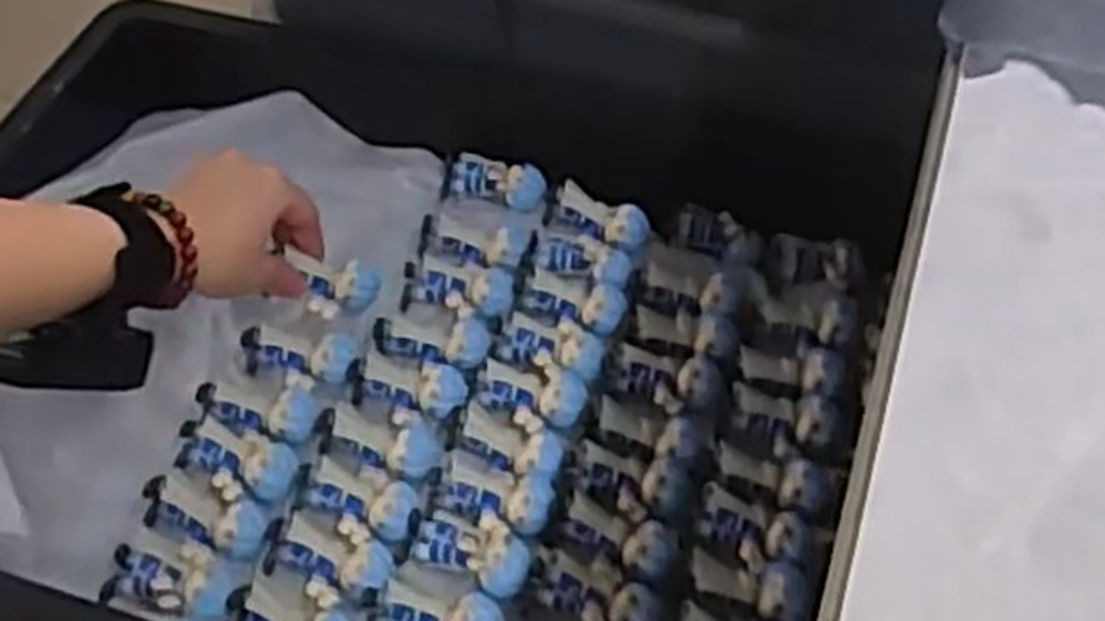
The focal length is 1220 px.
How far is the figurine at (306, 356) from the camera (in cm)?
66.8
